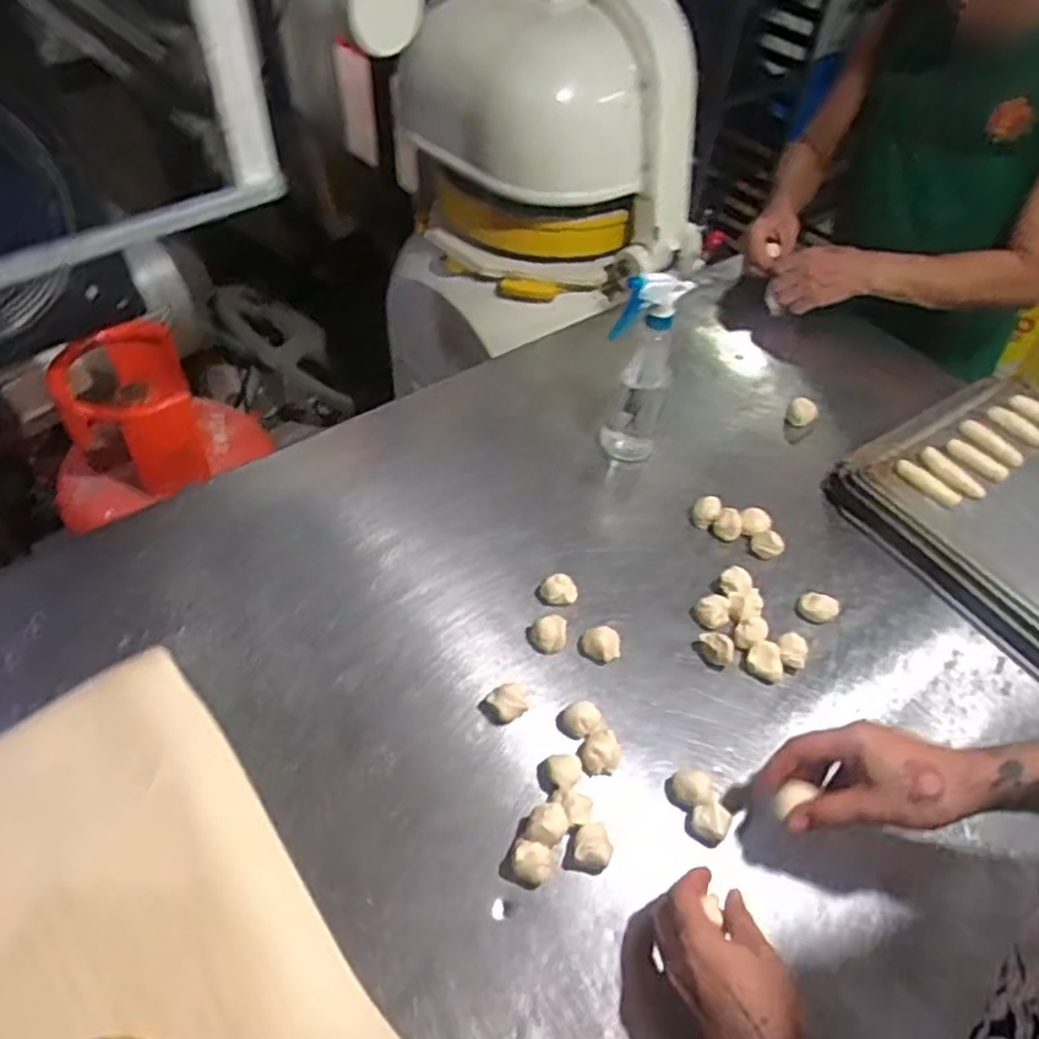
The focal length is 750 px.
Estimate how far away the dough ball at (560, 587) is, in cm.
78.0
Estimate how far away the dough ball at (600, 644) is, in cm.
74.0
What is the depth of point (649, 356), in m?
0.822
